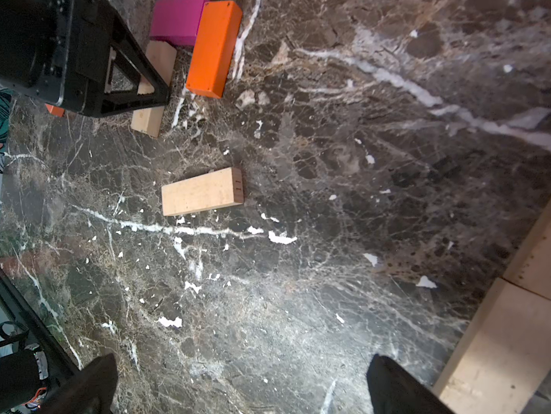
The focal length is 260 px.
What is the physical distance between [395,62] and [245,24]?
11.4 centimetres

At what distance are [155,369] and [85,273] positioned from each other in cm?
15.1

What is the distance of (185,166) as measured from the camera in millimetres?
224

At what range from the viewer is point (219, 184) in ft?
0.624

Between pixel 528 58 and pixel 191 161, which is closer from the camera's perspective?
pixel 528 58

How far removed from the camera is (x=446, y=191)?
0.149 metres

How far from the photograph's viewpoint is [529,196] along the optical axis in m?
0.136

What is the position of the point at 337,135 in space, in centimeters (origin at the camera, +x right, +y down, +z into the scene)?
(3.7, -4.1, 17.2)

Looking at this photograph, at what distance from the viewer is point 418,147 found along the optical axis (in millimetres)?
155

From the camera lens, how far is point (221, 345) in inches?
7.92

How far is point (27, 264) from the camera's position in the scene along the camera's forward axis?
1.177ft

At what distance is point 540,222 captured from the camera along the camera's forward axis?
0.427 ft

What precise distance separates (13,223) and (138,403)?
384mm

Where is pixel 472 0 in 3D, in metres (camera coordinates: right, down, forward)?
(0.096, -0.095, 0.149)

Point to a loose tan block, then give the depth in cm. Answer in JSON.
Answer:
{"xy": [201, 191], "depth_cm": 19.7}

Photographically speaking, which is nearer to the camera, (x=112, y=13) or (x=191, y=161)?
(x=112, y=13)

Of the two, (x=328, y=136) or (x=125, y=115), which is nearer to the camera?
(x=328, y=136)

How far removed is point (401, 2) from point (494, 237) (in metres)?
0.127
